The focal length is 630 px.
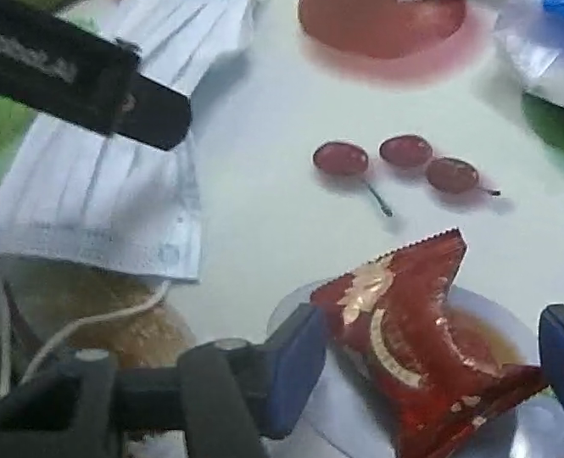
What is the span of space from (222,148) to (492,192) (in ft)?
0.358

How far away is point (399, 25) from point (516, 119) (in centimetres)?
8.1

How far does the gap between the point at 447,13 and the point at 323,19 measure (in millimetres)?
63

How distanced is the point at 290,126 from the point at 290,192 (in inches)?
1.35

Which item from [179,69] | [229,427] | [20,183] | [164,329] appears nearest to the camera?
[229,427]

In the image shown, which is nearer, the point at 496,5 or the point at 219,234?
the point at 219,234

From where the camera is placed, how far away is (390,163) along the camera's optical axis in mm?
243

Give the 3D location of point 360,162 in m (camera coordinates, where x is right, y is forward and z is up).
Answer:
(0.030, 0.244, 0.026)

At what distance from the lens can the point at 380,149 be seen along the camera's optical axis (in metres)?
0.247

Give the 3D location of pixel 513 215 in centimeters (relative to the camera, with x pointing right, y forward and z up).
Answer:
(8.6, 22.4, 0.4)

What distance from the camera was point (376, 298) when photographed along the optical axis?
18.1 cm

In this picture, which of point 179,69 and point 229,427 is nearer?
point 229,427

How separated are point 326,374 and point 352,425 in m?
0.018

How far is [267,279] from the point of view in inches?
8.64

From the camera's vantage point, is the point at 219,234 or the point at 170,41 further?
the point at 170,41

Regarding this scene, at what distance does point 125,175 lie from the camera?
242 millimetres

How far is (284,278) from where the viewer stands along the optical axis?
0.719 feet

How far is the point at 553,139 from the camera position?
0.244 meters

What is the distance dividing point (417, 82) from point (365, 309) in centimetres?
13.0

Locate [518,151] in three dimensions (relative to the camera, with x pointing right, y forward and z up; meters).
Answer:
(0.095, 0.241, 0.031)

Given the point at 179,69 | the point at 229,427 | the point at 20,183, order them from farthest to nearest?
the point at 179,69 → the point at 20,183 → the point at 229,427

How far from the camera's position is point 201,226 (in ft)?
0.769

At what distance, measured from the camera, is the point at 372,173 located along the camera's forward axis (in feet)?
0.791
